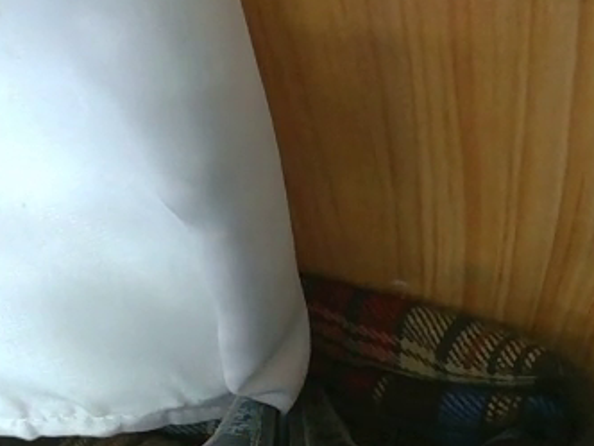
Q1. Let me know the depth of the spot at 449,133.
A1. approximately 9.4 centimetres

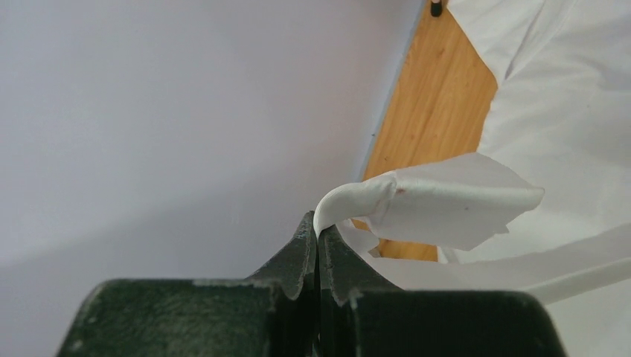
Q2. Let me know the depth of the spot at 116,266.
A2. approximately 57.8 centimetres

